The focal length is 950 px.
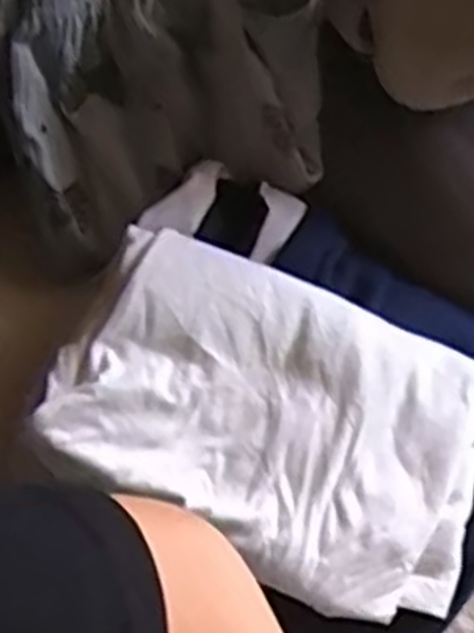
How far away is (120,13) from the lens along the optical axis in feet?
2.021

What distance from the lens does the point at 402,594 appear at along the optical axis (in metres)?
0.506

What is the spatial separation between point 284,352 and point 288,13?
218 millimetres

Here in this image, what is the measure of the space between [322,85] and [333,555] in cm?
29.7

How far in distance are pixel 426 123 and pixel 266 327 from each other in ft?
0.610

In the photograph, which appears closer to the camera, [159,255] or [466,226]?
[159,255]

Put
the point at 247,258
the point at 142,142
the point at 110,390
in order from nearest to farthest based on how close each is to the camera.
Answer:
1. the point at 110,390
2. the point at 247,258
3. the point at 142,142

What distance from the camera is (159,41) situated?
601mm

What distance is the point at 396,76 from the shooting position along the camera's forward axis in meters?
0.580

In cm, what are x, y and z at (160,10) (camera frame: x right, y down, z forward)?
(-4.8, -19.4, 61.3)

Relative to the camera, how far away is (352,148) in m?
0.618

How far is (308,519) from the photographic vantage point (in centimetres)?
49.6

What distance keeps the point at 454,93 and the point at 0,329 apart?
0.334m

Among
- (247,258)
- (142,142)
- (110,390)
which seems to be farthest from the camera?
(142,142)

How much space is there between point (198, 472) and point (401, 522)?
0.111 meters

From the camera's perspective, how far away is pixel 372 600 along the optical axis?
0.493 m

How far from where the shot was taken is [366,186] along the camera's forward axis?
0.624m

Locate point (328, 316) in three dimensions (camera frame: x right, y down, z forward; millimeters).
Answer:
(52, 0, 539)

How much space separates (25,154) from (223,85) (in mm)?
132

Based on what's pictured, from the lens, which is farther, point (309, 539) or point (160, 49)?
point (160, 49)

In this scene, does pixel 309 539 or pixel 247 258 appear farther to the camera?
pixel 247 258

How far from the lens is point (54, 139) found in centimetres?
62.3

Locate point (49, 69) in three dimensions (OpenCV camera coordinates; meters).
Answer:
(-0.118, -0.155, 0.607)
